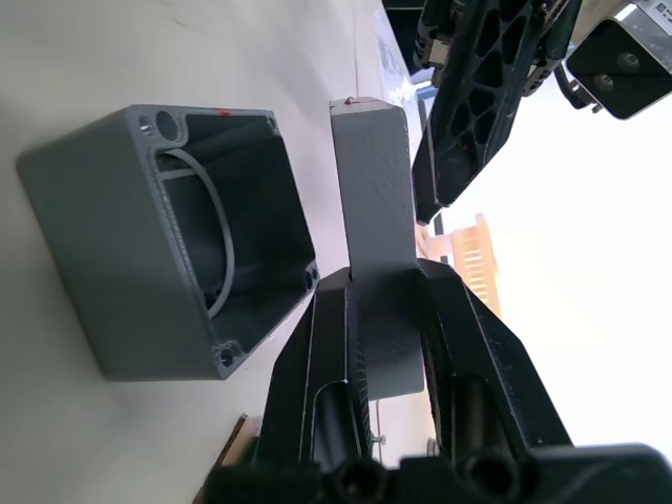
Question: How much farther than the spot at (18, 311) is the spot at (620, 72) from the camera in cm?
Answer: 8.2 centimeters

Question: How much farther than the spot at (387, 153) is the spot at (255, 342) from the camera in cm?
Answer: 2.5 centimeters

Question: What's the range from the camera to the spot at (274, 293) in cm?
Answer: 15.4 centimeters

